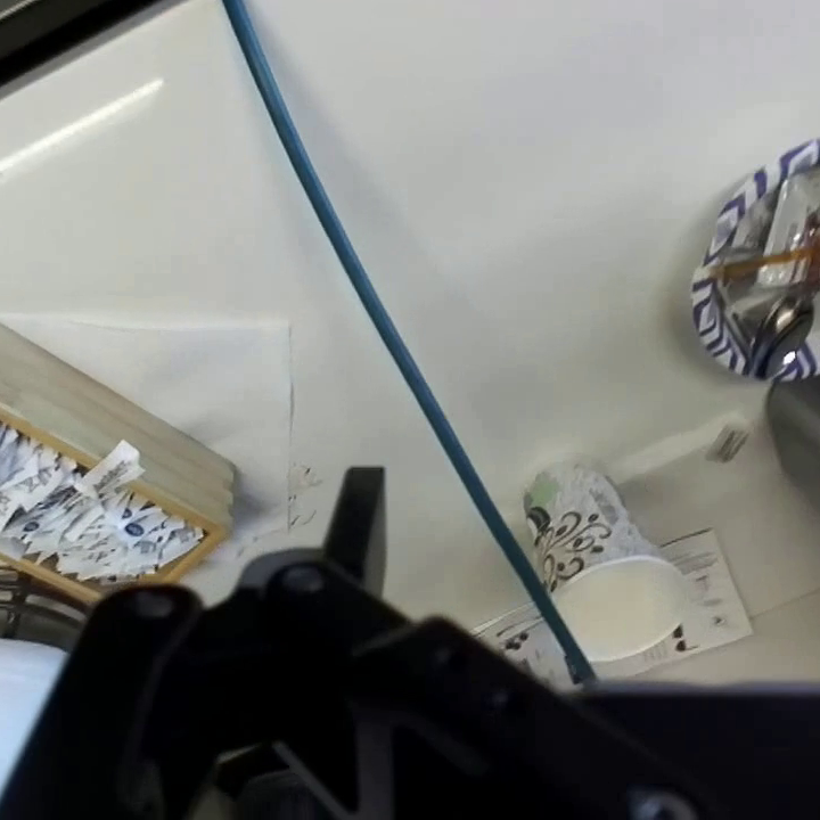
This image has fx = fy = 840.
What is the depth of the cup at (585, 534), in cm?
51.7
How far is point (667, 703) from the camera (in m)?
0.094
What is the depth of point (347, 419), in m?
0.514
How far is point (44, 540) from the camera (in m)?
0.437
